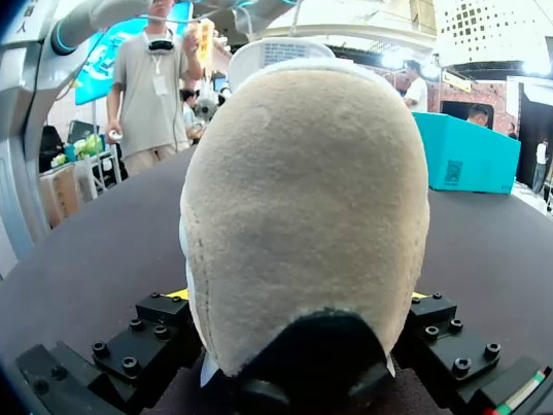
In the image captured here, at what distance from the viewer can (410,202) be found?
0.048 meters

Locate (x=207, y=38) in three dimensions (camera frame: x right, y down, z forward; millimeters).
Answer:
(-1781, -4024, 3859)

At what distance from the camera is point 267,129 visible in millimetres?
48

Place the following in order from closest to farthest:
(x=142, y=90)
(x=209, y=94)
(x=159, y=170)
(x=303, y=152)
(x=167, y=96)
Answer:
1. (x=303, y=152)
2. (x=159, y=170)
3. (x=142, y=90)
4. (x=167, y=96)
5. (x=209, y=94)

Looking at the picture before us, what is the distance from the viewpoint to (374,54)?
467.6cm

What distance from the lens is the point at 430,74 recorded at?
4.061 meters

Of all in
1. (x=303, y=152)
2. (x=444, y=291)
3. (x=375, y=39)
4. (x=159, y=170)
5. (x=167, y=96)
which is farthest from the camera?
(x=375, y=39)

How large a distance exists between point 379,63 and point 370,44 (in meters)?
0.647

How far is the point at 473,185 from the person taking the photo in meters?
0.303

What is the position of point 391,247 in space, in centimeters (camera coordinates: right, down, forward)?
(2.8, 1.0, 4.7)

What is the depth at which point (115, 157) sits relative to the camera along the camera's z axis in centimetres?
161.2

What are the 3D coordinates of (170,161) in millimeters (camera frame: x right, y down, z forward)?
(-304, -130, 557)

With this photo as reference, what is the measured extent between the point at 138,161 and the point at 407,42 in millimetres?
6927

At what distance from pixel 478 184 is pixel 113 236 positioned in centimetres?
62.0

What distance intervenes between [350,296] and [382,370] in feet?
0.091

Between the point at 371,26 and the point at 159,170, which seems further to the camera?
the point at 371,26

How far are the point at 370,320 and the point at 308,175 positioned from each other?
0.133ft

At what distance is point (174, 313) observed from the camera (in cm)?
6.6

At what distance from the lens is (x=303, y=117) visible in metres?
0.047

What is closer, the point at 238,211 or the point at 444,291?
the point at 238,211

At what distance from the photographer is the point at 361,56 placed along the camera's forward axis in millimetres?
4869

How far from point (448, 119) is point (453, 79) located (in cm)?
664.5

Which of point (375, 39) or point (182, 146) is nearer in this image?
point (182, 146)
